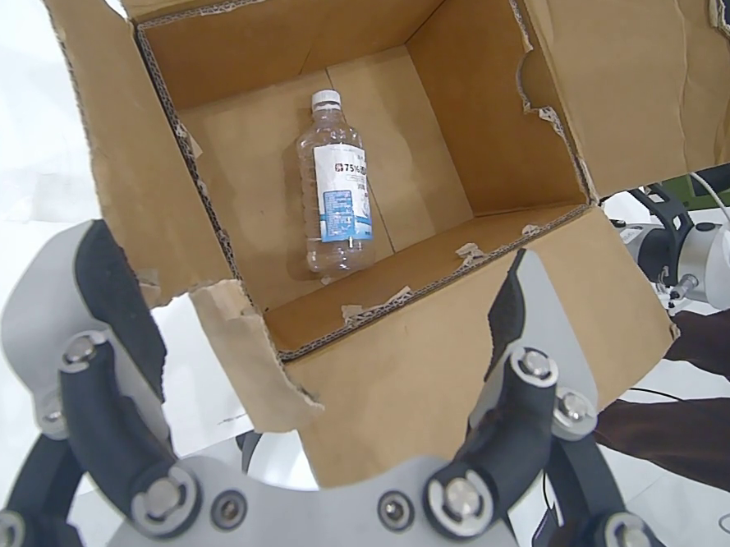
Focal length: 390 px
how wide would u say the blue-and-white label is
(1) 4.7 centimetres (2) 2.8 centimetres
(1) 4.7 centimetres

Along the viewing direction, how far away is the blue-and-white label?
(1) 65.3 centimetres (2) 116.0 centimetres (3) 36.8 centimetres (4) 206.0 centimetres
(3) 36.8 centimetres

How much length does the blue-and-white label have?
(1) 3.1 centimetres (2) 9.0 centimetres (3) 15.3 centimetres (4) 5.3 centimetres
(2) 9.0 centimetres

